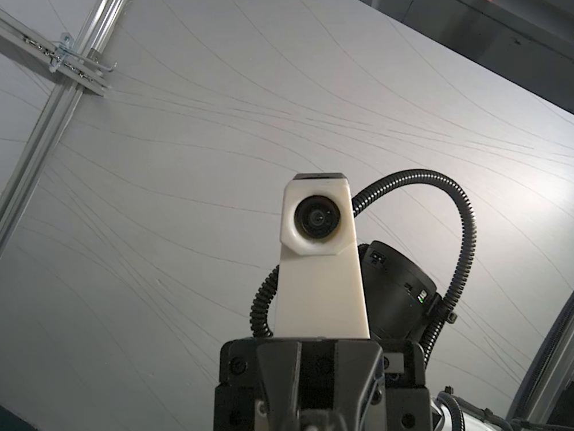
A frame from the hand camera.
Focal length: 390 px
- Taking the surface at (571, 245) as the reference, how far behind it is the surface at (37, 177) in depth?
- 0.12 metres.
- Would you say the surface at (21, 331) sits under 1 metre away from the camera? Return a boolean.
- True
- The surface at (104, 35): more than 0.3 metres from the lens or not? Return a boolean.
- True
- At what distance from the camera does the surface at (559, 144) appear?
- 0.68 metres.
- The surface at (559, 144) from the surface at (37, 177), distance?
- 1.00 metres.
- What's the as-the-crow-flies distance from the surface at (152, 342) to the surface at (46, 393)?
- 0.23 metres.
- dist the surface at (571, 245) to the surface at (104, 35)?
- 0.95 metres.
